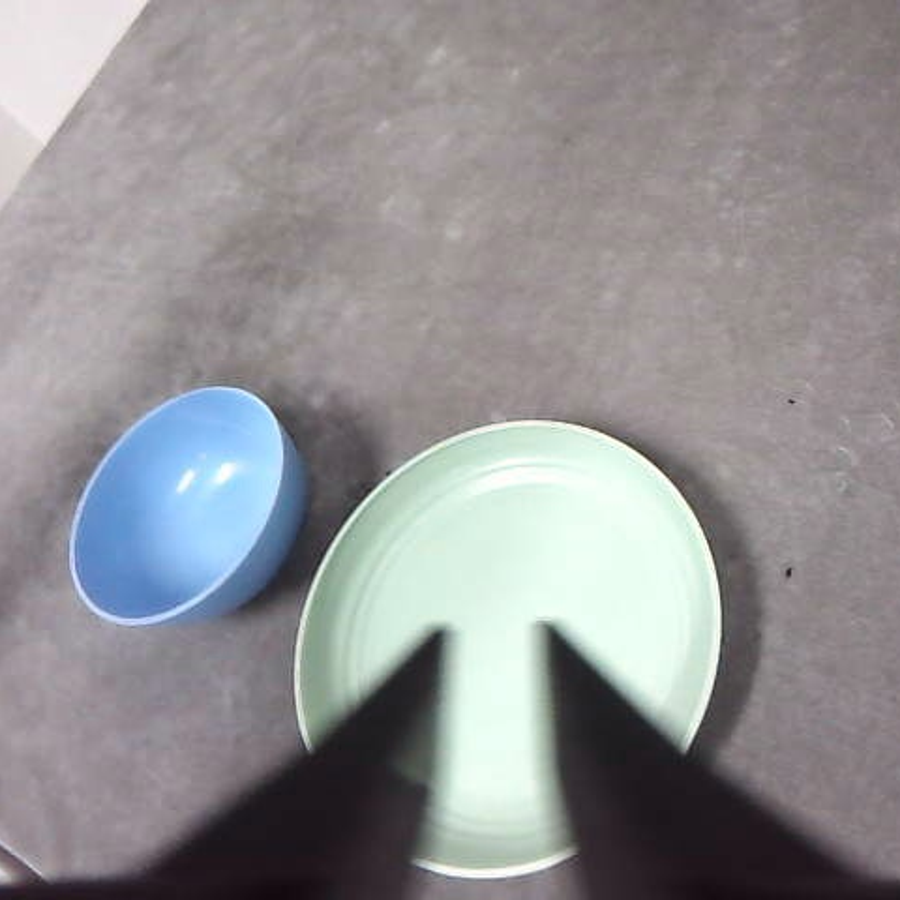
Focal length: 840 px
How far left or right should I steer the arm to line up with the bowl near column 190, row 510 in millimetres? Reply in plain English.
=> The left/right gap between the gripper fingers and the bowl near column 190, row 510 measures 176 millimetres left.
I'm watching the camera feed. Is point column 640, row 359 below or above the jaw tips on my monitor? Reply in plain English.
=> In the picture, point column 640, row 359 is above the jaw tips.
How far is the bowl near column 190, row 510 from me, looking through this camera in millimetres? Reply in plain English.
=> The bowl near column 190, row 510 has a depth from the camera of 494 millimetres.
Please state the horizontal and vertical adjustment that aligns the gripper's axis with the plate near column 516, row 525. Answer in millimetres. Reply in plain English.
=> The in-plane displacement from the gripper axis to the plate near column 516, row 525 amounts to 12 millimetres right and 114 millimetres down.
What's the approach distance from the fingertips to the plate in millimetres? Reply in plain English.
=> The fingertips would draw even with the plate after a forward move of 268 millimetres.
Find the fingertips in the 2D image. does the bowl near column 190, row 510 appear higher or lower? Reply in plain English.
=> The bowl near column 190, row 510 is higher in the 2D image.
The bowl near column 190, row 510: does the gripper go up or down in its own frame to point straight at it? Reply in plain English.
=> In the gripper's frame, pointing straight at the bowl near column 190, row 510 requires the gripper to move down.
